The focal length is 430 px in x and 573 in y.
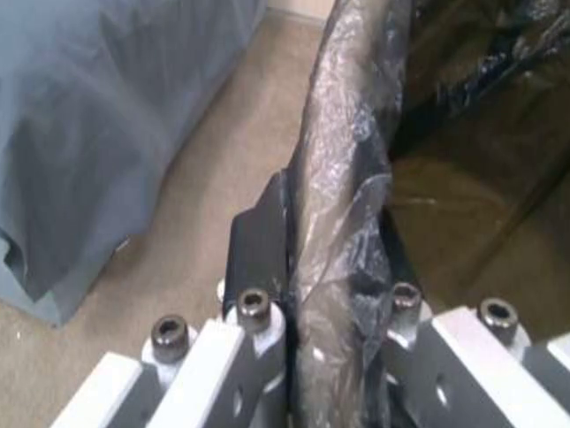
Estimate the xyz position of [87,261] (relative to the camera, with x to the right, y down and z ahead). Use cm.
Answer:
(-22.0, 3.9, 46.8)

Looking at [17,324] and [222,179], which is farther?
[222,179]

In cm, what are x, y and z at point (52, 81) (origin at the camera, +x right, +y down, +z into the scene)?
(-20.9, -8.9, 37.1)

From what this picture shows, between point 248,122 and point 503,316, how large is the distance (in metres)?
0.763

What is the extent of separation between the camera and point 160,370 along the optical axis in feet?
0.313

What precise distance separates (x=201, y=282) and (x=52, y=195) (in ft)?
0.847

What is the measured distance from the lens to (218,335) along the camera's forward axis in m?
0.091

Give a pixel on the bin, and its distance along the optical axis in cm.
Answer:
(515,86), 19.2 cm

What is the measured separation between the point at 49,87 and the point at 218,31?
346mm

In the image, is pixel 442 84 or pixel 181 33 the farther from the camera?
pixel 181 33

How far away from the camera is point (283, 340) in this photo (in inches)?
3.85

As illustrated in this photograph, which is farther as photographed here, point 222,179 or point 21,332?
point 222,179

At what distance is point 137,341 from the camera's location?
553 mm

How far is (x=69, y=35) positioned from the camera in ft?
1.285

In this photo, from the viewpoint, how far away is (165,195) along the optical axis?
0.705 meters

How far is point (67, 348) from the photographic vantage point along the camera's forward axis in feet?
1.764

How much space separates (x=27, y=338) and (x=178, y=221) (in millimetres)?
239

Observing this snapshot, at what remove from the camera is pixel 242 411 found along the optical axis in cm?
9.0
